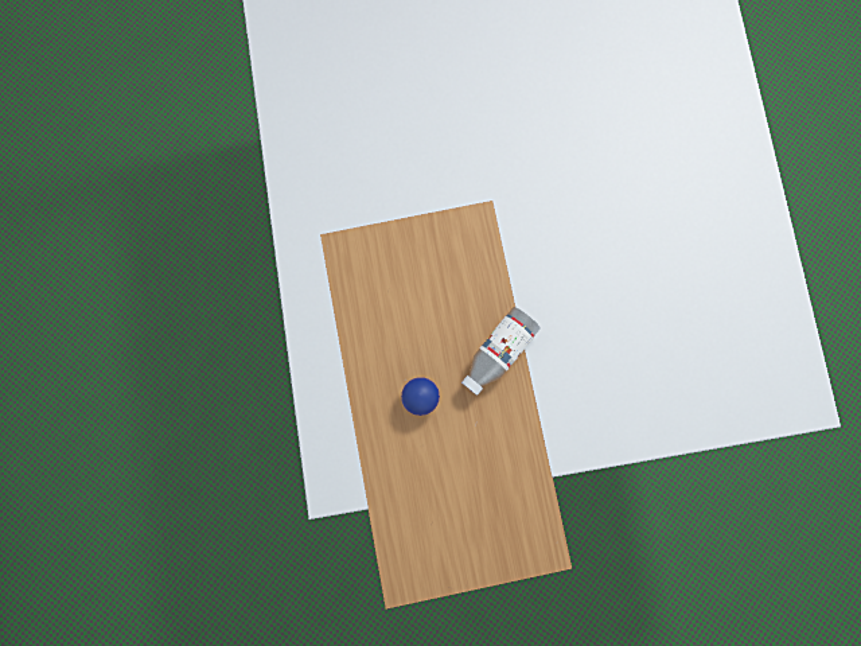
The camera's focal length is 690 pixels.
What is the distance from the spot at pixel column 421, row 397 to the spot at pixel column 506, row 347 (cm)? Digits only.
14.3

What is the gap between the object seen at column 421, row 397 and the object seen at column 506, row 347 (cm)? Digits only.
3.6

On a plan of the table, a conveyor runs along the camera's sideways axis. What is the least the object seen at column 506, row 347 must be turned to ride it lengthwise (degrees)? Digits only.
50

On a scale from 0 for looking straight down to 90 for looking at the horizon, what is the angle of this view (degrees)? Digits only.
10

